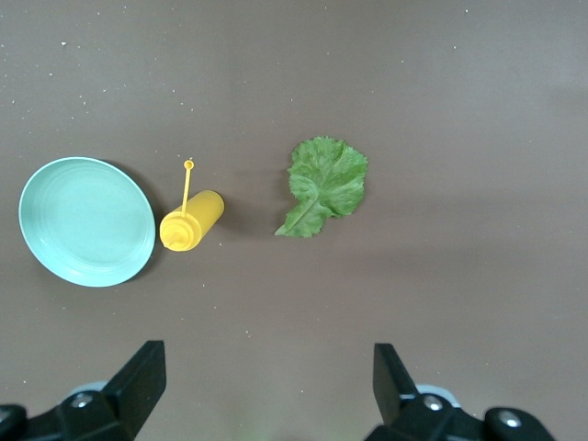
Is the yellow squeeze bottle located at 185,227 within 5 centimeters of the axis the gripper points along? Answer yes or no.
No.
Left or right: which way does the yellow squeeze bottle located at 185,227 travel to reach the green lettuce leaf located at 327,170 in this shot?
Right.
